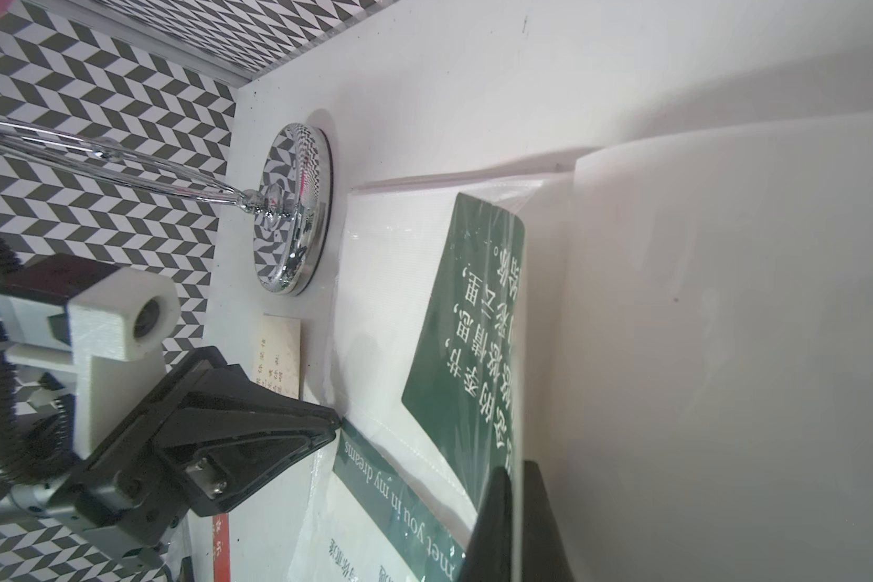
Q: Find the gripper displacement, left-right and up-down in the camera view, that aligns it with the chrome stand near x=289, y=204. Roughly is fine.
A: It needs 17 cm to the left and 0 cm up.
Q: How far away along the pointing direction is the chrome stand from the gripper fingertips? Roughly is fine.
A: Around 24 cm to go.
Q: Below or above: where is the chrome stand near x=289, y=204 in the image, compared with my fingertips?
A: In the image, the chrome stand near x=289, y=204 is above the fingertips.
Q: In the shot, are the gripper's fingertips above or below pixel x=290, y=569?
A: In the shot, the gripper's fingertips are above pixel x=290, y=569.
